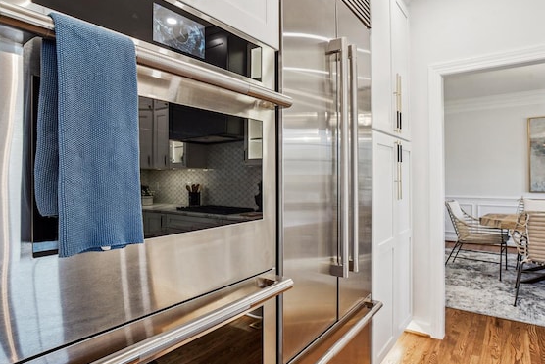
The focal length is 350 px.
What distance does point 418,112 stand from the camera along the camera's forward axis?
8.94 feet

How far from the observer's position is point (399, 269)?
2.40 meters

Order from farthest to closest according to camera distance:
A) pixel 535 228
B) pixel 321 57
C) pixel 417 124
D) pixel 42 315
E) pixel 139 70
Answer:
pixel 535 228 > pixel 417 124 > pixel 321 57 > pixel 139 70 > pixel 42 315

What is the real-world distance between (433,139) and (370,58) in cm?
108

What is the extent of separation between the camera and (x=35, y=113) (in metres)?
0.56

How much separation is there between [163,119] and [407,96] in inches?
92.3

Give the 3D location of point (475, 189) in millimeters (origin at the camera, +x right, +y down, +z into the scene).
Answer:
(3846, 147, 6555)

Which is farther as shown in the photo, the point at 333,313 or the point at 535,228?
the point at 535,228

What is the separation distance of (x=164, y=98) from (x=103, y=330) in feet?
1.59

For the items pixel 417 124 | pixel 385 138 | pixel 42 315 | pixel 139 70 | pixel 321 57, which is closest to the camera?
pixel 42 315

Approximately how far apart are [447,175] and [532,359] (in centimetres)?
495

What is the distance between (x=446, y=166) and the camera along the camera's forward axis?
6.85 metres

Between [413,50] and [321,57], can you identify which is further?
[413,50]

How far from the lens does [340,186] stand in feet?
4.78

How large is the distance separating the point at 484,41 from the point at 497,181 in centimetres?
473

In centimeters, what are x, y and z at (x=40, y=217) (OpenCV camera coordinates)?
(-38, 6, 57)

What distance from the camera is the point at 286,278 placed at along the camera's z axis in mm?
1068

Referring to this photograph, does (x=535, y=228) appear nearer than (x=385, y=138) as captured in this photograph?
No

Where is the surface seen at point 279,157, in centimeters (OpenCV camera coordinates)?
(2, -8, 114)

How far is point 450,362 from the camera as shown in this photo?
232cm

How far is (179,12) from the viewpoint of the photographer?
81 cm

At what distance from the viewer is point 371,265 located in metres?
1.87

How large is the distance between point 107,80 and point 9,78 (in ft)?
0.46
